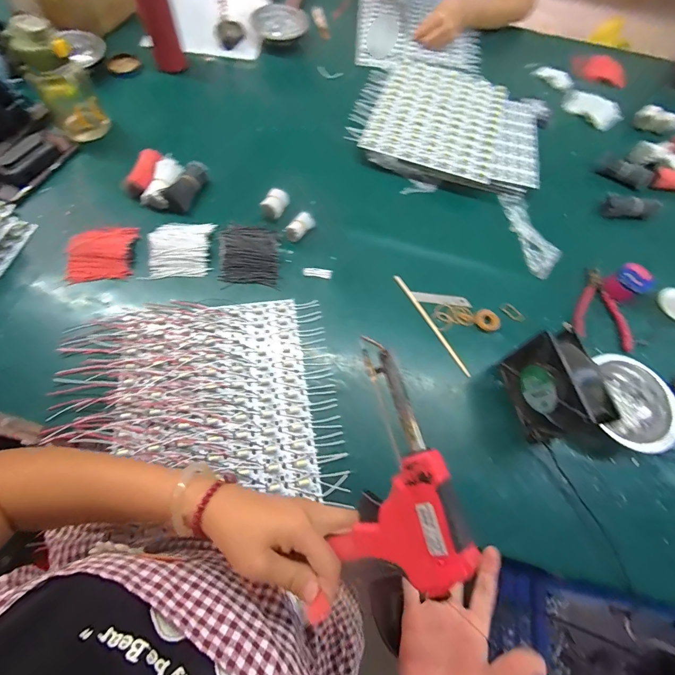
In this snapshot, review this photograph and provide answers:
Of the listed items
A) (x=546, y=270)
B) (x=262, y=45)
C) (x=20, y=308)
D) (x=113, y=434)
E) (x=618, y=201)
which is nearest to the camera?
(x=113, y=434)

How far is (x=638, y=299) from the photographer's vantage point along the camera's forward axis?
2.097ft

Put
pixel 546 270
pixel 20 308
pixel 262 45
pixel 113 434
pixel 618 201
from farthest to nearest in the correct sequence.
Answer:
pixel 262 45, pixel 618 201, pixel 546 270, pixel 20 308, pixel 113 434

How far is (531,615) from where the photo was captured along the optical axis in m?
0.715

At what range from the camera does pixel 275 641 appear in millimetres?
266

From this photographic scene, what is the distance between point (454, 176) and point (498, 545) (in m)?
0.612

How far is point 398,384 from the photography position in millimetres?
293

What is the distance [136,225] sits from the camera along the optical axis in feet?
1.886

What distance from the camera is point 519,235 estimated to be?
647 millimetres

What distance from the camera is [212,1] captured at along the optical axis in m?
0.838

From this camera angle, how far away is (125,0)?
0.770m

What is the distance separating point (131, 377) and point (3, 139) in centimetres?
54.7

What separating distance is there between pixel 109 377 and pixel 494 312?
22.83 inches

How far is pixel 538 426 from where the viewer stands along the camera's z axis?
0.480m

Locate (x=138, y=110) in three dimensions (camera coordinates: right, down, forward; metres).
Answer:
(-0.383, -0.436, 0.655)

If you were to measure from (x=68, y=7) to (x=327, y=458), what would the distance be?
1064 mm

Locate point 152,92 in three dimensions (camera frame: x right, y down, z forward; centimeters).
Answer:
(-36.6, -48.4, 67.2)

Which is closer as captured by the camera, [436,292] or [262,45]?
[436,292]

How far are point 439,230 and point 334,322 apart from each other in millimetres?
276

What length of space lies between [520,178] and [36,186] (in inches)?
34.19

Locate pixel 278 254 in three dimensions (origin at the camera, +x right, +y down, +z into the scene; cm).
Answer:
(-9.8, -13.9, 57.6)

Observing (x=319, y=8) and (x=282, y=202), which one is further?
(x=319, y=8)
